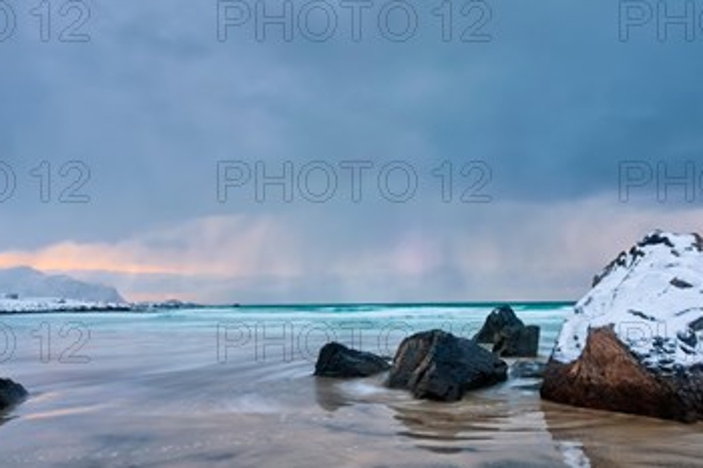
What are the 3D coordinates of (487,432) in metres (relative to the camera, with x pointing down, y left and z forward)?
(1.54, -1.06, 4.65)

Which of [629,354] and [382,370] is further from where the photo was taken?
[382,370]

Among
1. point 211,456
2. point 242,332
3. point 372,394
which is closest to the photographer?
point 211,456

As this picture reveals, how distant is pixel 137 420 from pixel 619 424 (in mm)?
4023

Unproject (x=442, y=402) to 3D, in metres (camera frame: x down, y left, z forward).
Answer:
(1.77, -0.97, 6.33)

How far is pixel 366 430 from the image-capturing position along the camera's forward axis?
486 centimetres

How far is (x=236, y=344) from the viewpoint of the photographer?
46.4 feet

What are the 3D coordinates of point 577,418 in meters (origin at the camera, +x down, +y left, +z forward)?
(1.59, -1.94, 5.07)

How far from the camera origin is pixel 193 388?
288 inches

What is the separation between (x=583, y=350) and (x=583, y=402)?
506 mm

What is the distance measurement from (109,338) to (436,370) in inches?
552

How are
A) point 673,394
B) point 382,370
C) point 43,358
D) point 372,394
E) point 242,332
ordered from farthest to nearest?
point 242,332
point 43,358
point 382,370
point 372,394
point 673,394

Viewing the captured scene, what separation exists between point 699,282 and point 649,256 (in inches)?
33.9

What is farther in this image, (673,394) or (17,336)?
(17,336)

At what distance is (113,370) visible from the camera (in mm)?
9537

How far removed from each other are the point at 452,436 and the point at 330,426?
105cm

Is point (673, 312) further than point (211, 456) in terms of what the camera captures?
Yes

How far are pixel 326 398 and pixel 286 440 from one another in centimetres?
203

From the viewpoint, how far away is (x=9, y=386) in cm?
684

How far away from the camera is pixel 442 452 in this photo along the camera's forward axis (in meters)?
4.02

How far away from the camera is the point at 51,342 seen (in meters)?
17.0

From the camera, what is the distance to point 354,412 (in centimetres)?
569

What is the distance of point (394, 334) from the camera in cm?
1793
